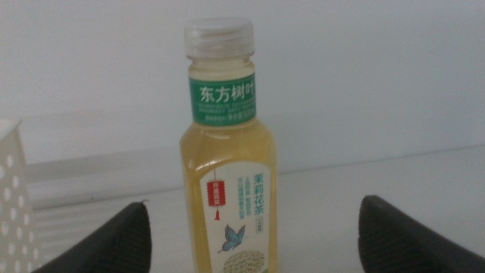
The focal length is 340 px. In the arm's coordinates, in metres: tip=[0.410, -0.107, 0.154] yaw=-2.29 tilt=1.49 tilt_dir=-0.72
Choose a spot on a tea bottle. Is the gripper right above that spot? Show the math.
Tea bottle: pixel (226, 174)
Going straight down, the gripper lands: below the picture
Offset right in the picture ≈ -0.014 m
Offset up in the picture ≈ 0.084 m
Picture right, in the arm's axes = (cos(yaw), sin(yaw)) = (cos(-2.29), sin(-2.29)) = (-0.659, -0.752)
Picture up, in the arm's axes = (-sin(yaw), cos(yaw)) = (0.752, -0.659)
Move = offset right × picture right + offset up × picture up = -0.014 × (-0.659, -0.752) + 0.084 × (0.752, -0.659) = (0.072, -0.045) m
Target = tip + move = (0.410, -0.107) + (0.072, -0.045) = (0.482, -0.152) m
Distance to move = √(0.072² + (-0.045)²) = 0.085 m
Lined up (within 0.02 m)? 0.085 ≥ 0.02, so no
